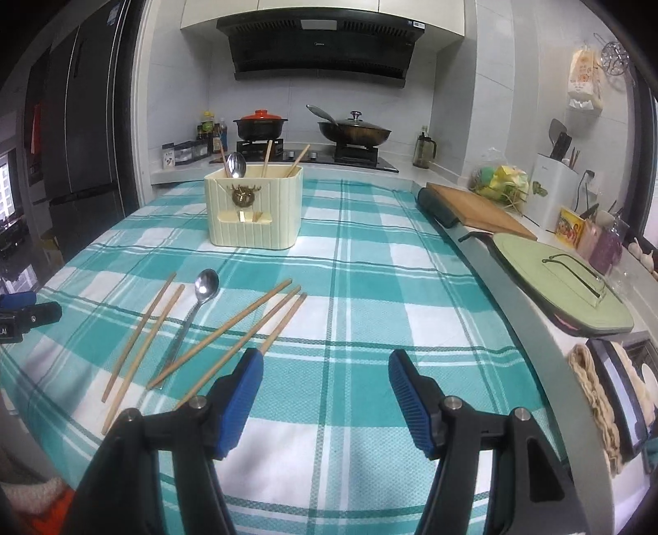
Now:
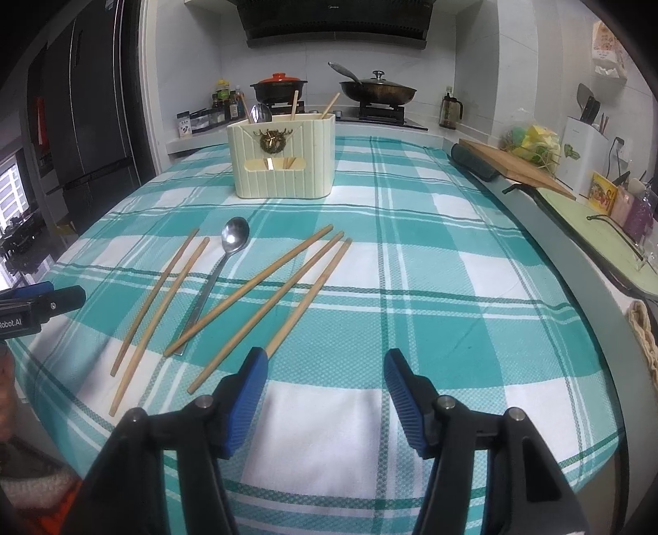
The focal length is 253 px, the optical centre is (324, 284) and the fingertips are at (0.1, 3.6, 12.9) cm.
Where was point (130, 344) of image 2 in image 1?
[118, 376]
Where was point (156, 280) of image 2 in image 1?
[139, 321]
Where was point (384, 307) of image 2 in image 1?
[327, 357]
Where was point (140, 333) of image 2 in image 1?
[126, 367]
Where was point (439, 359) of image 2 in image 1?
[370, 402]
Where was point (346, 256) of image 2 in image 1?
[300, 310]
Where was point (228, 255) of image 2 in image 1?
[200, 304]
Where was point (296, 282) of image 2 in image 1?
[255, 333]
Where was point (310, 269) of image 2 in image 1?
[268, 321]
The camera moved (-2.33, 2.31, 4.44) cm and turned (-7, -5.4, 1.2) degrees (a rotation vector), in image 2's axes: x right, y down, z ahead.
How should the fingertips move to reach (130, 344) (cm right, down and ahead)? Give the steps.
Same point in image 1: (118, 376)
Lens distortion: too large to triangulate
Depth by eye ≈ 17.4 cm
Right of the camera ≈ -17.5 cm
Down from the camera ≈ 5.4 cm
From the fingertips = (right, down, depth) - fingertips = (-17.5, 5.4, 17.4) - (0.1, 3.6, 12.9) = (-17.6, 1.8, 4.5) cm
If I closed now, would that point be between the fingertips? no
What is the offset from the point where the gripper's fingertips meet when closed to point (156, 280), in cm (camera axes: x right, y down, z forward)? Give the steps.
Same point in image 1: (139, 321)
Lens distortion: too large to triangulate
Depth by eye ≈ 24.1 cm
Right of the camera ≈ -19.0 cm
Down from the camera ≈ -0.5 cm
From the fingertips = (right, down, depth) - fingertips = (-19.0, -0.5, 24.1) - (0.1, 3.6, 12.9) = (-19.1, -4.1, 11.2) cm
If I closed now, would that point be between the fingertips? no
